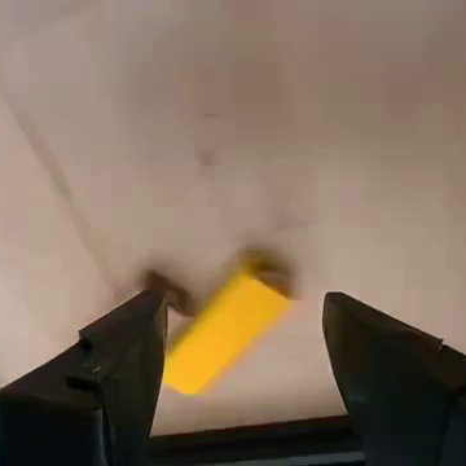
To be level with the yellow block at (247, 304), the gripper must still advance 5 centimeters.
